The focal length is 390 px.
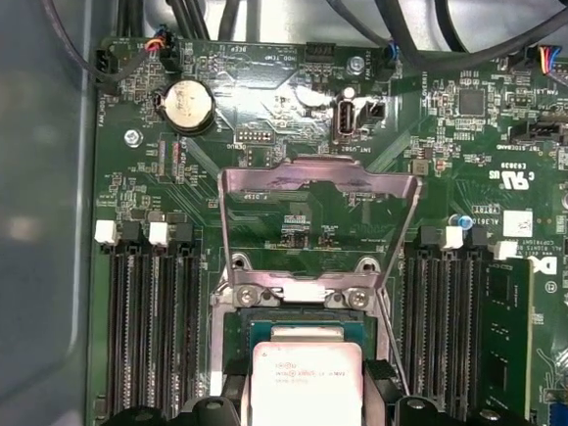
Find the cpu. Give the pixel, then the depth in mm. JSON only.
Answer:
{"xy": [306, 383], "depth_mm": 143}

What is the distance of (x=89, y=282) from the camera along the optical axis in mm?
163

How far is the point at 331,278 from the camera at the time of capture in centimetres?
16.3

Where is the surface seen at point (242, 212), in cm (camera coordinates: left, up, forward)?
(1.8, 0.0, 16.7)

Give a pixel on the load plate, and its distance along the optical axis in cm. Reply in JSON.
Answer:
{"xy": [315, 182], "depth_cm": 17.0}

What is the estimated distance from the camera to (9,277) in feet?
0.385

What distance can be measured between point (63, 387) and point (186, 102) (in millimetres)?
124

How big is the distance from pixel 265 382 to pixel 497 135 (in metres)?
0.144

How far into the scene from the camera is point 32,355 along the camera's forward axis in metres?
0.129

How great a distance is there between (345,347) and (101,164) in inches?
4.97

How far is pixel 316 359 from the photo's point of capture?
14.5 centimetres

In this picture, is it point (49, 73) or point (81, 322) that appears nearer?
point (49, 73)

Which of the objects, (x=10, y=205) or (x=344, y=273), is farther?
(x=344, y=273)

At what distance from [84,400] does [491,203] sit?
7.77 inches

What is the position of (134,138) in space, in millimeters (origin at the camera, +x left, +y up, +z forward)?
(64, 32, 167)

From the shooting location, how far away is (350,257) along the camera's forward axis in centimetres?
16.8

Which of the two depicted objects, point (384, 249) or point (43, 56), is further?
point (384, 249)

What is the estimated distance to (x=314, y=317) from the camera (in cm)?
15.7

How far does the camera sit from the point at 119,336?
16.2 centimetres
